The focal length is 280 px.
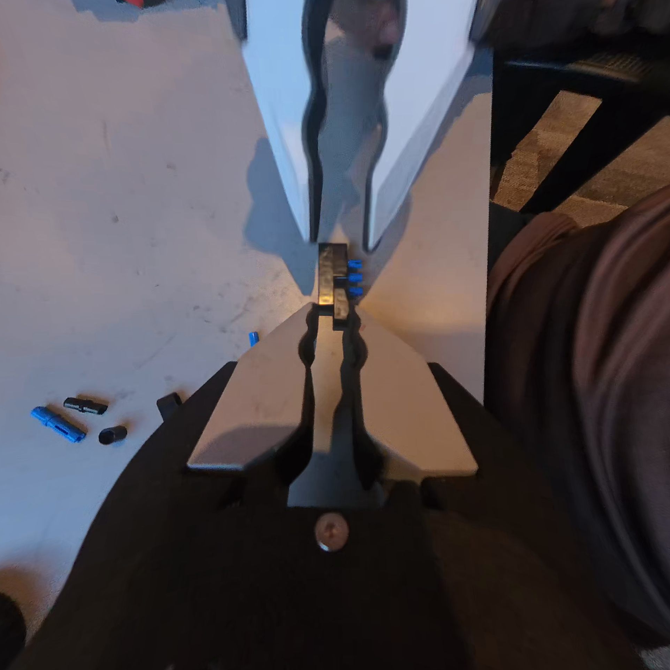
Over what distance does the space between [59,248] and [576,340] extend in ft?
0.975

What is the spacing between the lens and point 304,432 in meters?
0.072

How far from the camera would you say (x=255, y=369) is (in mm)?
91

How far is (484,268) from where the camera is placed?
17.0 centimetres

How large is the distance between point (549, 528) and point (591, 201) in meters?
1.424

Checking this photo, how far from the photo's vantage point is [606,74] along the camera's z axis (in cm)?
20.4

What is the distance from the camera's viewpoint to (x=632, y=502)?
0.151 metres

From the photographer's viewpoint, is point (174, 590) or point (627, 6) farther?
point (627, 6)

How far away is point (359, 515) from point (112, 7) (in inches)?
11.89

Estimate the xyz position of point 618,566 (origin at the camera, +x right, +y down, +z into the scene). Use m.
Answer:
(0.169, 0.138, 0.169)

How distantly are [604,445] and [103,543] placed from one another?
22.3cm

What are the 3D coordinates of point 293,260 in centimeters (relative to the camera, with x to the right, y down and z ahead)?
(-2.3, -4.2, 15.9)

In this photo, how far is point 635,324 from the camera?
155mm

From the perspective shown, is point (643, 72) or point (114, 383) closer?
point (114, 383)

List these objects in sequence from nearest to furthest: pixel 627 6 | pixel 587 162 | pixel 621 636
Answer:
pixel 621 636 → pixel 627 6 → pixel 587 162

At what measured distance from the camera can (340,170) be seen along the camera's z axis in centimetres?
17.2

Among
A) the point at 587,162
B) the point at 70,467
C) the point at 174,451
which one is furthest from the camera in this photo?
the point at 587,162

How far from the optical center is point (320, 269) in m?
0.146

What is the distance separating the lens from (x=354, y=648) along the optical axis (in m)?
0.038

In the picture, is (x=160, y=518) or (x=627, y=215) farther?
(x=627, y=215)

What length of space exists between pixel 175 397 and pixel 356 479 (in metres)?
0.097

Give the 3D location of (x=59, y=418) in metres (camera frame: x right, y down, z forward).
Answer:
(-0.128, 0.038, 0.131)

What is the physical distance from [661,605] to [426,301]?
0.207 meters
